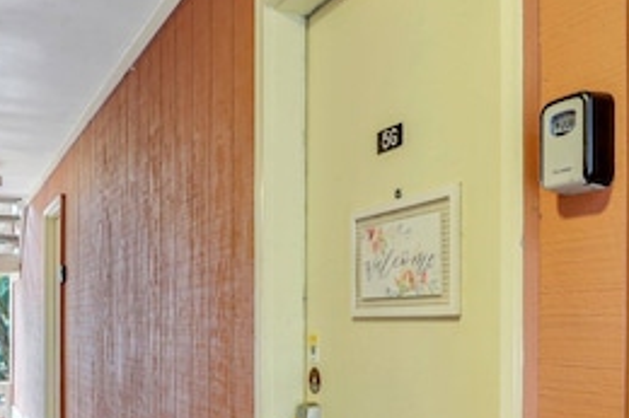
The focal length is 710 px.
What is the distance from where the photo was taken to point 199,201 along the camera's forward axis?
2303 mm

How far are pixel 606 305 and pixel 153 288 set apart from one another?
2.18 m

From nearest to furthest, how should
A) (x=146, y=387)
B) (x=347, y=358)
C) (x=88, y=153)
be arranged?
(x=347, y=358), (x=146, y=387), (x=88, y=153)

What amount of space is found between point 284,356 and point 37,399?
5.49 m

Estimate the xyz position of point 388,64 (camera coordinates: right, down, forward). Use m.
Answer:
(0.15, -0.29, 1.54)

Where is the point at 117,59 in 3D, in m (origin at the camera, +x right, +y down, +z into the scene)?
(-0.89, -0.66, 3.34)

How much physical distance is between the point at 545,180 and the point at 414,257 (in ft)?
1.62

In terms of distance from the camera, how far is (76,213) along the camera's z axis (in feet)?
15.1

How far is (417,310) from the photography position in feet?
4.43

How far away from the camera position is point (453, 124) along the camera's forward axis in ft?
4.31

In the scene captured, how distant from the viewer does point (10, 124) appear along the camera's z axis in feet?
14.7

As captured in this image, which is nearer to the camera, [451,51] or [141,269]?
[451,51]

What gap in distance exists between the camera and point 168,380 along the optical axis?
2564 mm

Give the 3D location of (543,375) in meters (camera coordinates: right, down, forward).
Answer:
(0.31, 0.23, 0.92)

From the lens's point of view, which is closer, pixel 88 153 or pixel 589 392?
pixel 589 392

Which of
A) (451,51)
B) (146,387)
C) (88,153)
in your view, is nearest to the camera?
(451,51)

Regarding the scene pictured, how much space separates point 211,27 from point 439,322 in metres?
1.40

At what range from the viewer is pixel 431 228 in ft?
4.37

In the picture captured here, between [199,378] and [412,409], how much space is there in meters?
1.05

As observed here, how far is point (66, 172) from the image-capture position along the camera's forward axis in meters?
5.07

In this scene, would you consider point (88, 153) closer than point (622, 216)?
No

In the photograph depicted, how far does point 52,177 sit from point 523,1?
527cm

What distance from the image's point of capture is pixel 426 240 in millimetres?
1346
